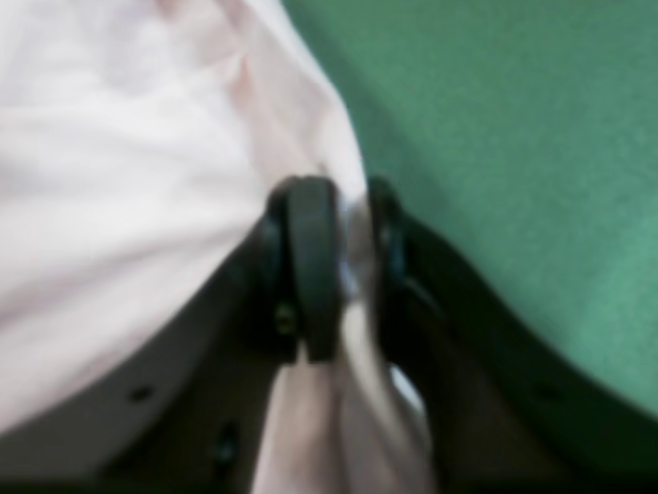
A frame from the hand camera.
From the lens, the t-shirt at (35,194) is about 120 mm away.
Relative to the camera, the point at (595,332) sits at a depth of 115 mm.
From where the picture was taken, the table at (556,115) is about 123 mm away.
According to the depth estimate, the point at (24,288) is 117 mm from the camera.
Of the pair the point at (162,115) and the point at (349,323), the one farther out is the point at (162,115).
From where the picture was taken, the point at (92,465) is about 48 mm away.
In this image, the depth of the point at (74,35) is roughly 126 mm.
